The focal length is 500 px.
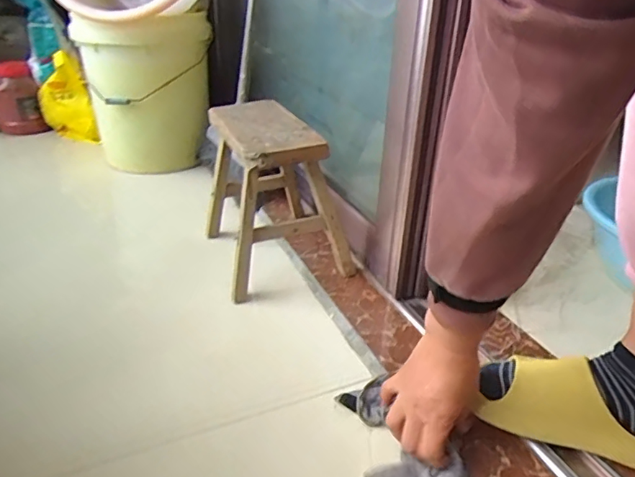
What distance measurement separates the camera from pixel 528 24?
0.754 ft

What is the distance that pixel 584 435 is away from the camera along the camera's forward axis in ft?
1.700

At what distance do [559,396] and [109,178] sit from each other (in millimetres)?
1066

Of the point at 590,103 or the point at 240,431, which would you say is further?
the point at 240,431

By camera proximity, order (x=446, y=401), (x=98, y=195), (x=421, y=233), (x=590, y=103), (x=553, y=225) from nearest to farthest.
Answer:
(x=590, y=103) → (x=553, y=225) → (x=446, y=401) → (x=421, y=233) → (x=98, y=195)

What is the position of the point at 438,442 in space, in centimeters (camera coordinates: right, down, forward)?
(11.7, 19.7, 48.1)

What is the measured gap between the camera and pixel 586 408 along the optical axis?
0.522 meters

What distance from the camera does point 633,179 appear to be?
17.27 inches

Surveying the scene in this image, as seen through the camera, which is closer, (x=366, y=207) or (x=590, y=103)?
(x=590, y=103)

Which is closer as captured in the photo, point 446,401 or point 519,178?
point 519,178

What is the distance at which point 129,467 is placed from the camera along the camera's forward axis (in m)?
0.531

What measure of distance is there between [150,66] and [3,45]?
2.271 ft

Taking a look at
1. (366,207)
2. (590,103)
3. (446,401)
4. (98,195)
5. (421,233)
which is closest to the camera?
(590,103)

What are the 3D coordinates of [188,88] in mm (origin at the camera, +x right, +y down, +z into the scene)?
(-306, -354, 1178)

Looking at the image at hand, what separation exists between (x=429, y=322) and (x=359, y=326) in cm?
22.0

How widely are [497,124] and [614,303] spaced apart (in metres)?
0.617

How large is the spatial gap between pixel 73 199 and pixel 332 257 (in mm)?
726

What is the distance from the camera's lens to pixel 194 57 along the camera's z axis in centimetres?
111.9

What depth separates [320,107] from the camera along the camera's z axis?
107.7 centimetres

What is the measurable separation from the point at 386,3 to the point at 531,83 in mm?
1063

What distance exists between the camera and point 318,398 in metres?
0.602

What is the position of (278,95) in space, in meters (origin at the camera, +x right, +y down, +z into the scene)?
(-0.078, -0.283, 0.984)

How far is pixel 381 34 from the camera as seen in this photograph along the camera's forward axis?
1.193 metres
